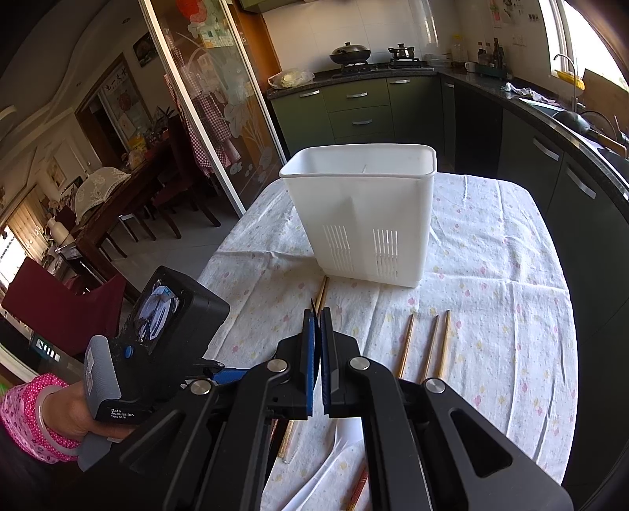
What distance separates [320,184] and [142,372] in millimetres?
199

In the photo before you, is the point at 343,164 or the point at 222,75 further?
the point at 222,75

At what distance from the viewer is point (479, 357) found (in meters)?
0.196

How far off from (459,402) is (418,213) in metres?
0.165

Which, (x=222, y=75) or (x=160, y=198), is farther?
(x=160, y=198)

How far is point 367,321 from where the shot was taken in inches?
10.47

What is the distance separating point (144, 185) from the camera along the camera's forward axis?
60.35 inches

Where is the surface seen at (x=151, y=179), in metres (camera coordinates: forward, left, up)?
(1.610, 1.337, 0.670)

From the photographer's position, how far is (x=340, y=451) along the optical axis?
0.581ft

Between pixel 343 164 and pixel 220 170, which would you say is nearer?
pixel 343 164

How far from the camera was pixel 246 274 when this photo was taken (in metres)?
0.374

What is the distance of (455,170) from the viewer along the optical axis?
1412 mm

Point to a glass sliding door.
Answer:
(212,118)

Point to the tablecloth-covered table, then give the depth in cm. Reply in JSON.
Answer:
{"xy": [491, 275], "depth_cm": 25.1}

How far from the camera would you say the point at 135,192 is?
1444mm

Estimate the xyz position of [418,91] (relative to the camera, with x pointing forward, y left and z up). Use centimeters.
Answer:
(127.8, -74.2, 117.7)

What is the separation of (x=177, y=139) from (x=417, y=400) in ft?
5.849

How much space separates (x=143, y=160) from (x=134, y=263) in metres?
1.043

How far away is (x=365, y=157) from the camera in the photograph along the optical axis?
0.750ft
